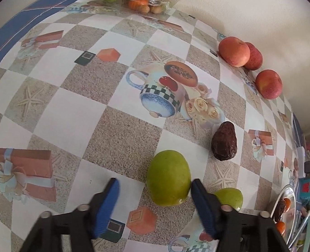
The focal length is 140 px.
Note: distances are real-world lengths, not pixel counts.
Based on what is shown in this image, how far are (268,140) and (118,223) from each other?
291 mm

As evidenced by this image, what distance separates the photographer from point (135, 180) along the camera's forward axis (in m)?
0.122

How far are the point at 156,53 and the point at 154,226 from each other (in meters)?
0.217

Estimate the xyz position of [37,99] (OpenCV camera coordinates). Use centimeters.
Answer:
(-13.2, -3.6, 11.5)

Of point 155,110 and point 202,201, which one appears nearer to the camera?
point 202,201

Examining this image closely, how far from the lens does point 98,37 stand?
0.166 meters

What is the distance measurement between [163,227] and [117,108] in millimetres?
132

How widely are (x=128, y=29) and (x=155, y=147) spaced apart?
0.630 feet

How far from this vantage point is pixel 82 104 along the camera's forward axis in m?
0.131

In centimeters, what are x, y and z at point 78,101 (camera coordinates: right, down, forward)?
(-8.1, -2.8, 13.0)

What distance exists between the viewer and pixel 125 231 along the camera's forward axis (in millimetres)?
101

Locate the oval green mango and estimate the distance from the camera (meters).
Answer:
(169, 177), 0.099 meters

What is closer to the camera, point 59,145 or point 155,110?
point 59,145

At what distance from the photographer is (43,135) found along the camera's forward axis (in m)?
0.107

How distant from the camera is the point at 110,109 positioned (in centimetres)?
13.9

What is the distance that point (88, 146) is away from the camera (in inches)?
4.71

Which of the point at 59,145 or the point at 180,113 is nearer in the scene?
the point at 59,145

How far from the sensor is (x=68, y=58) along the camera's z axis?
14.1 cm
